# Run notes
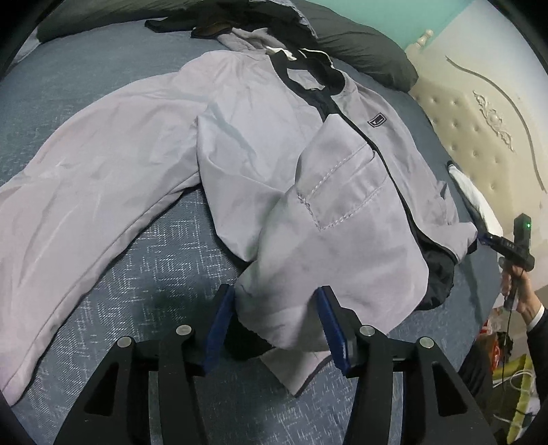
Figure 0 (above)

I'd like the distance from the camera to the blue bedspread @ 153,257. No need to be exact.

142 millimetres.

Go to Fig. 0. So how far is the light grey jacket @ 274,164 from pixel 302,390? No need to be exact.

They're about 221 millimetres apart.

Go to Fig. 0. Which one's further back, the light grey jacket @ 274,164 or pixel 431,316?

Pixel 431,316 lies farther out.

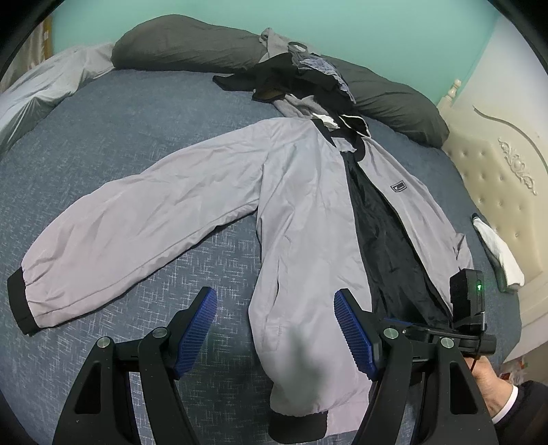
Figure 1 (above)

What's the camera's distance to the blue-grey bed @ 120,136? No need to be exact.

Looks like 331 millimetres.

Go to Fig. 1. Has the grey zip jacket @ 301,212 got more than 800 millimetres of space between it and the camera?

No.

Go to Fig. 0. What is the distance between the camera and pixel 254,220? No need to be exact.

I'd estimate 171 millimetres.

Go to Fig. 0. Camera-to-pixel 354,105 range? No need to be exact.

Maybe 392 millimetres.

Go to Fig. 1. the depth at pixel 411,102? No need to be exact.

Depth: 796 millimetres.

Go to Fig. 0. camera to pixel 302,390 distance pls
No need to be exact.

I'd say 151 millimetres.

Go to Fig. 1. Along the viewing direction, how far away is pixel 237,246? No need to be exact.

Roughly 275 millimetres from the viewpoint.

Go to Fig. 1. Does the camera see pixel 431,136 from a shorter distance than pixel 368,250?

No.

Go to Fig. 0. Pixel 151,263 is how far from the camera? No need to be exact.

Approximately 140 millimetres.

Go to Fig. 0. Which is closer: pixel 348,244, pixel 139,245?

It's pixel 348,244.

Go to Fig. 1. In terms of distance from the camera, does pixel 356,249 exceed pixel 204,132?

No.

